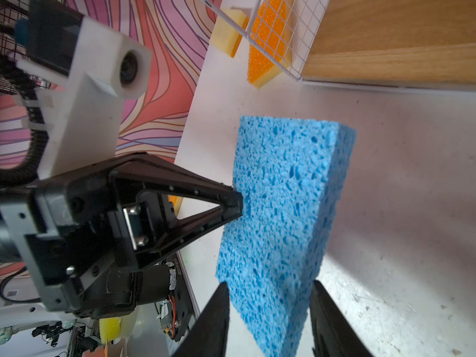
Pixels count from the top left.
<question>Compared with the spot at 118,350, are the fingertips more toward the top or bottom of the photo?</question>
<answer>top</answer>
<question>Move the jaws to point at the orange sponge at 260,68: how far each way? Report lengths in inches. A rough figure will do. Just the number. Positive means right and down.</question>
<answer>+0, -4</answer>
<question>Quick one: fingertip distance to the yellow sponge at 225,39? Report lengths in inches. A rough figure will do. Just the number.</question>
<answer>17</answer>
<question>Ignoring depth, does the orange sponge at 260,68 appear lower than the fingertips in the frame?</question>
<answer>no</answer>
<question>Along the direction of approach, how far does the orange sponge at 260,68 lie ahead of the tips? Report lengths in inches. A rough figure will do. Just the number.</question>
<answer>10</answer>
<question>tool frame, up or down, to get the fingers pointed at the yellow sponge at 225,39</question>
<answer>up</answer>
